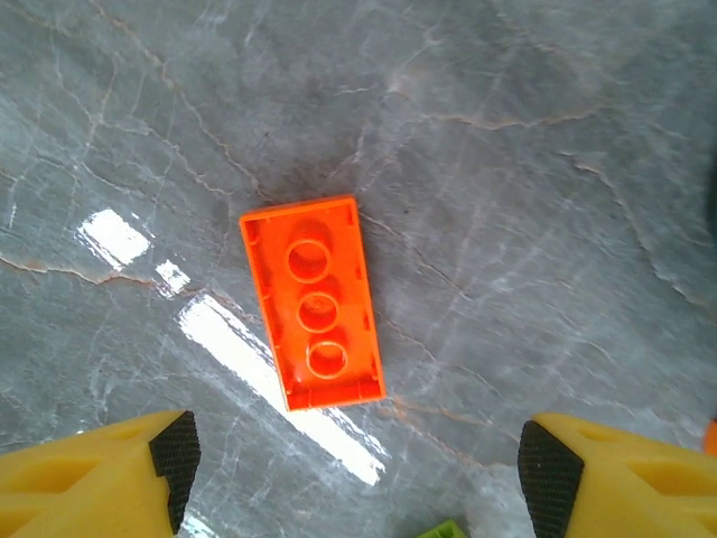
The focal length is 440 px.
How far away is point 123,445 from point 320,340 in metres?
0.067

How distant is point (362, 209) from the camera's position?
0.133 meters

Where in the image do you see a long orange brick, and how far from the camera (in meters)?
(314, 321), 0.134 meters

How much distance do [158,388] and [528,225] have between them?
133mm

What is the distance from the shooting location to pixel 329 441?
0.159 metres

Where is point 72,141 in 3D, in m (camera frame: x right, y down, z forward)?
(-0.079, -0.036, 0.123)

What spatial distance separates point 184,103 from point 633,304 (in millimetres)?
155

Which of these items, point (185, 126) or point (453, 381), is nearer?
point (185, 126)

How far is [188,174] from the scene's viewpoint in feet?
0.416

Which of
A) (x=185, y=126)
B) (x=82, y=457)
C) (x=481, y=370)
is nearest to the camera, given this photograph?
(x=82, y=457)

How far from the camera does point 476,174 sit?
131mm

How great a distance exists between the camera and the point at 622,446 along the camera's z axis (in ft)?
0.241

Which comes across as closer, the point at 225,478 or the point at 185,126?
the point at 185,126

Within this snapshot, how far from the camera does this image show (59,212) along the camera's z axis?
128 millimetres

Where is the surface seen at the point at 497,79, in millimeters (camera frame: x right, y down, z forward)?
(41, -54, 123)

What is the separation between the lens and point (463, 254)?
13.9 centimetres

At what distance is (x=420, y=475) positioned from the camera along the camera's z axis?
166 millimetres
